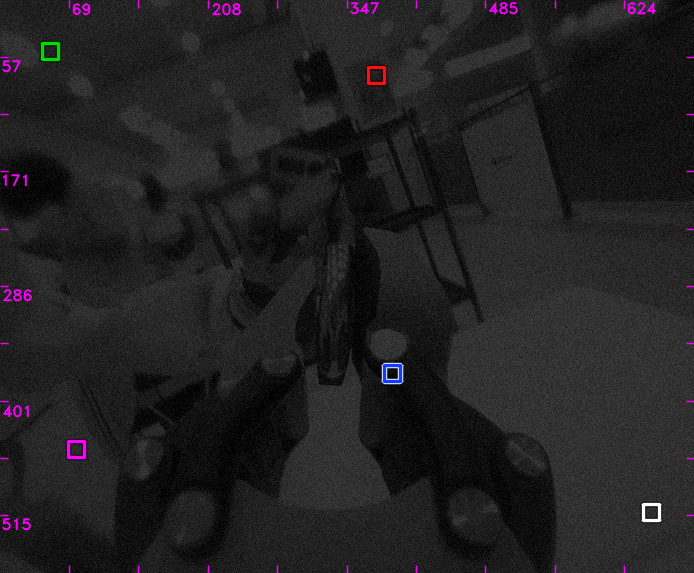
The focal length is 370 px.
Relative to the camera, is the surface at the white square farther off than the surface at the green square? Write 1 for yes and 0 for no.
0

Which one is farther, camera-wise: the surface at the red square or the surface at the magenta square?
the surface at the red square

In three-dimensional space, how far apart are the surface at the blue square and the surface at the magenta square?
10.4 ft

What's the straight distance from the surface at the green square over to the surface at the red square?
13.9 ft

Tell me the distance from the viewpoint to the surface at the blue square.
0.3 ft

